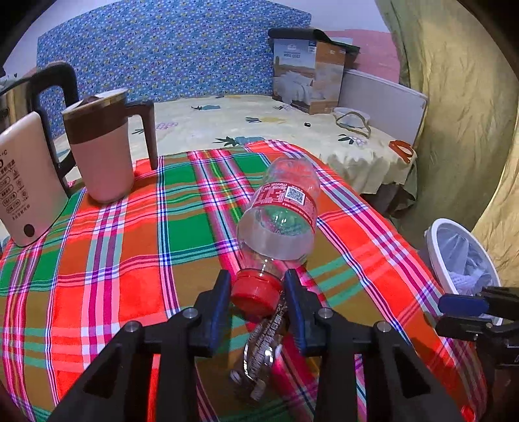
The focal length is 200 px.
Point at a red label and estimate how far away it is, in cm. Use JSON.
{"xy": [280, 194], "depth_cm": 14.6}
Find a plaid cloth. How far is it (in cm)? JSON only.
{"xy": [139, 257], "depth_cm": 15.8}
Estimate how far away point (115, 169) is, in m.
0.182
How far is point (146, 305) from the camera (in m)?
0.127
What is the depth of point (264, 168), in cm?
28.9
